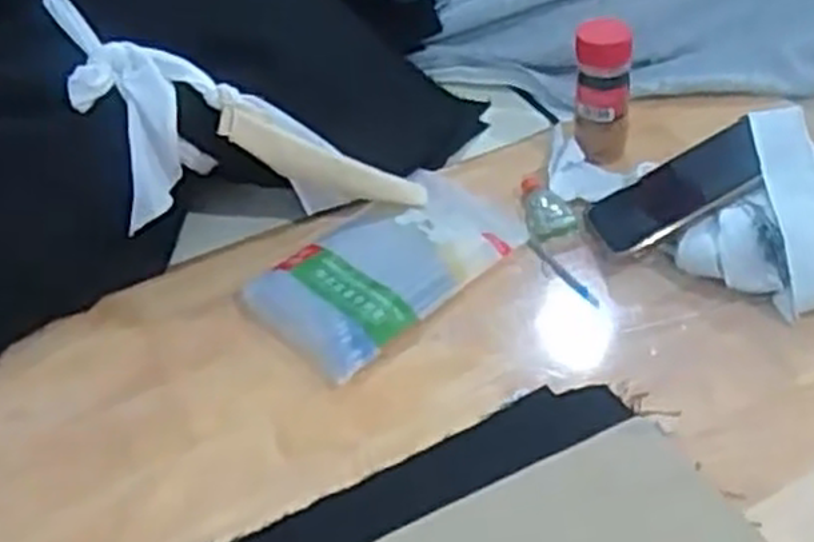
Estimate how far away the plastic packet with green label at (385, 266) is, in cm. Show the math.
Opposite edges: (287, 344), (478, 197)
Real span ≈ 16.3 cm
Apparent span = √((478 - 287)² + (344 - 197)²) = 241 px
Focal length ≈ 960 px
Distance from the camera = focal length × real span / apparent span = 960 × 16.3 / 241 = 64.9 cm
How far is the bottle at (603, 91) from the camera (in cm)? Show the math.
Opposite edges: (605, 16), (603, 167)
Real span ≈ 11.3 cm
Apparent span = √((605 - 603)² + (167 - 16)²) = 151 px
Distance from the camera = focal length × real span / apparent span = 960 × 11.3 / 151 = 71.8 cm
